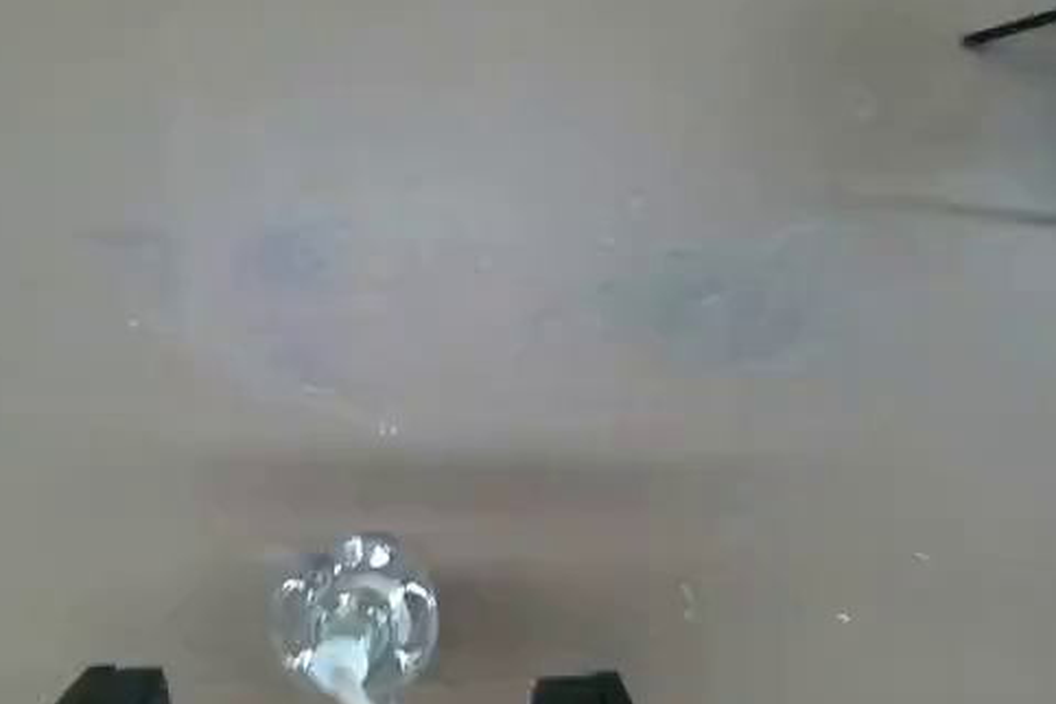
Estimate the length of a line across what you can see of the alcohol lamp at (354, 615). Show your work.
Physical span ≈ 8.4 cm
Edge pixels: (295, 567), (423, 672)
Span in the image = √((423 − 295)² + (672 − 567)²) = 166 px
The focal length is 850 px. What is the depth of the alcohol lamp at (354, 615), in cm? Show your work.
Distance = focal length × physical span / span in the image = 850 × 8.4 / 166 = 43.0 cm
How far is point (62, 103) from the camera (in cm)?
41.5
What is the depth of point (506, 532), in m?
0.429
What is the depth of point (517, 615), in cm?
43.3
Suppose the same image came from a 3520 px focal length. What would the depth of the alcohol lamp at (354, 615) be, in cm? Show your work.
Distance = focal length × physical span / span in the image = 3520 × 8.4 / 166 = 178.1 cm
